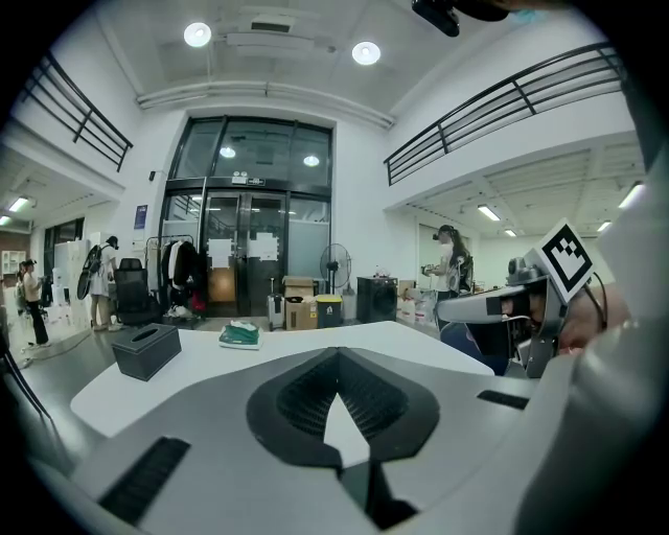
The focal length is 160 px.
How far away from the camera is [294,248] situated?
3.106 meters

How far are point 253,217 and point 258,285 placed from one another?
4.388 feet

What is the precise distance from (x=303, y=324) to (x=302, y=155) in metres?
3.632

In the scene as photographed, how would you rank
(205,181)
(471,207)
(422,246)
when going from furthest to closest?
(422,246) → (471,207) → (205,181)

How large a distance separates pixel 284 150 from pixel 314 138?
859mm

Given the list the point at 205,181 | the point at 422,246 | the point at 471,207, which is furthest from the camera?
the point at 422,246

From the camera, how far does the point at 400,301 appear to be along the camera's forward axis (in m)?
3.191

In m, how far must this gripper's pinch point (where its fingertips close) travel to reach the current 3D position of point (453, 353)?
0.617

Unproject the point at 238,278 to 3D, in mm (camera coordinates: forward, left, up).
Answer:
(2741, 1814, -148)

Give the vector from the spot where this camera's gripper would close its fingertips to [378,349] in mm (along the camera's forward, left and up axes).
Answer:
(444, -164, -249)

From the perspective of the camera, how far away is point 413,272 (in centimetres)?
377.1

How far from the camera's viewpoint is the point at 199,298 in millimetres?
2132

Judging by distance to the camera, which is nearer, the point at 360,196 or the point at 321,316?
the point at 321,316

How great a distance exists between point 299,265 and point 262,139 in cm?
310.0

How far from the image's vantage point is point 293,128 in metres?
3.022

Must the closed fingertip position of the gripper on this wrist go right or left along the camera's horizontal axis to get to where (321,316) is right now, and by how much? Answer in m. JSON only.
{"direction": "left", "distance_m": 0.200}

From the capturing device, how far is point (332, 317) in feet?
7.847

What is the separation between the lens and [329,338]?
0.657 metres

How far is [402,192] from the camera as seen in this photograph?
2.840 meters

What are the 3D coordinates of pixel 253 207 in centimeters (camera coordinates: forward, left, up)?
(278.4, 158.3, 125.2)

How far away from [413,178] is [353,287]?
2456 millimetres

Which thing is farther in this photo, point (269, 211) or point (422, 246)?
point (422, 246)

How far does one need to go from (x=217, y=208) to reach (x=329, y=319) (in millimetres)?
2951

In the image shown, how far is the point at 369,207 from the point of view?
329.8 centimetres

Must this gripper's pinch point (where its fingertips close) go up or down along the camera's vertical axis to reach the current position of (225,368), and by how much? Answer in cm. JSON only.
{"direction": "down", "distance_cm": 24.5}

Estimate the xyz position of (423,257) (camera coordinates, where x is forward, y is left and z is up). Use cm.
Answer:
(392.7, -244.3, 35.8)
